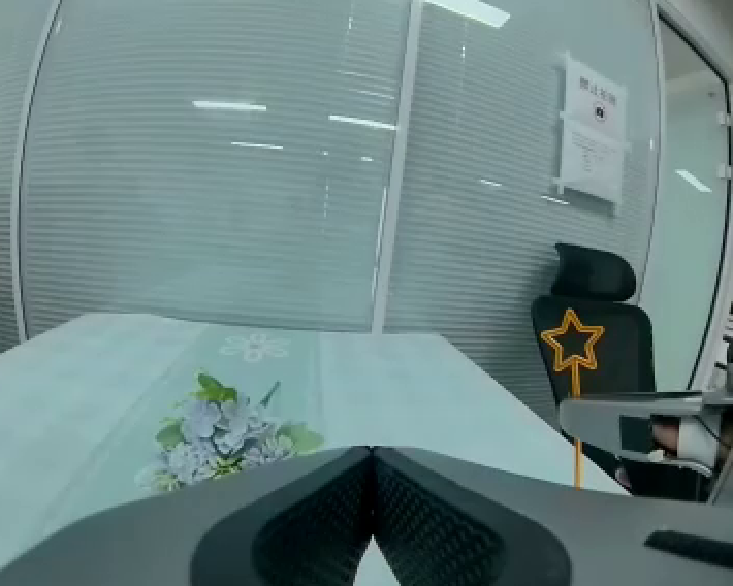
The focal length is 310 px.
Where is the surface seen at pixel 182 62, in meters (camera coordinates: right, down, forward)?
(-0.495, -0.613, 0.653)

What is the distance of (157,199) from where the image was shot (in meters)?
0.720

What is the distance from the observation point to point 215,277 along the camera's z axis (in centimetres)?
78.4

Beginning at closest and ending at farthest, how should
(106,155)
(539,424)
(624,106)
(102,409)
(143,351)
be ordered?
(102,409)
(539,424)
(143,351)
(106,155)
(624,106)

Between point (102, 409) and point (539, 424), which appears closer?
point (102, 409)

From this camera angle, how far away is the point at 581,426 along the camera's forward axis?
16.2 centimetres

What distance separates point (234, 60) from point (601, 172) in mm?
1229

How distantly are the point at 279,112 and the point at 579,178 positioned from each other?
0.970 metres

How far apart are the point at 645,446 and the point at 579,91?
3.982 feet

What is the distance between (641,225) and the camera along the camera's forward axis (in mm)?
1005

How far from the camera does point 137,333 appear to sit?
25.53 inches

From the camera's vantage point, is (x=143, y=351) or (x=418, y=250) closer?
(x=143, y=351)

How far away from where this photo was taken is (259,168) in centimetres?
74.7

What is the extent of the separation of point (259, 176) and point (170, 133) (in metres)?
0.273

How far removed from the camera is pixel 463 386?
589 millimetres

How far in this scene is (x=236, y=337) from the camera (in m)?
0.716

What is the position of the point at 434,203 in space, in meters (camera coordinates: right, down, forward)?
(0.191, -0.254, 0.844)

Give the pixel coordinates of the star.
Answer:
[572, 339]
